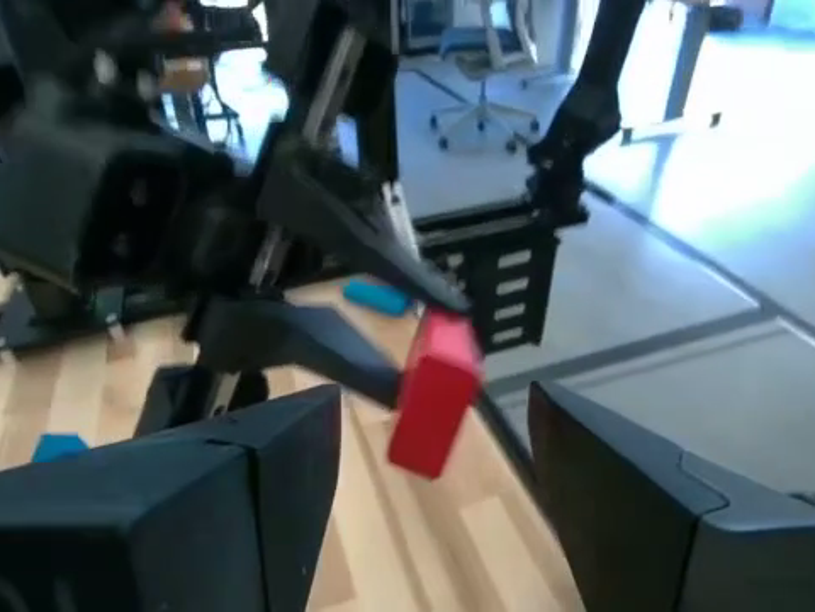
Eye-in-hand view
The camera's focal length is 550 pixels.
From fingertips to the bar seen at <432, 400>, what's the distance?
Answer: about 0.6 in
